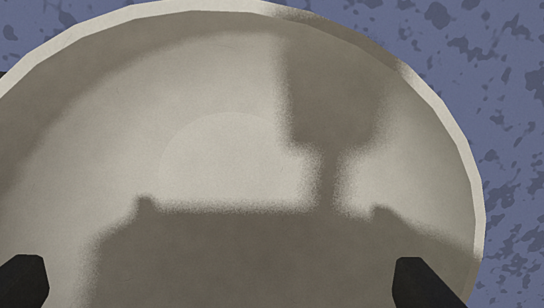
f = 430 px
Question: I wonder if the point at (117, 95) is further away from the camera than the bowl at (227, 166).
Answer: no

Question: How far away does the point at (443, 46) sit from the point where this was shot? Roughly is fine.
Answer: 0.17 metres

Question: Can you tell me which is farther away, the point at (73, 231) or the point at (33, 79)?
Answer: the point at (73, 231)

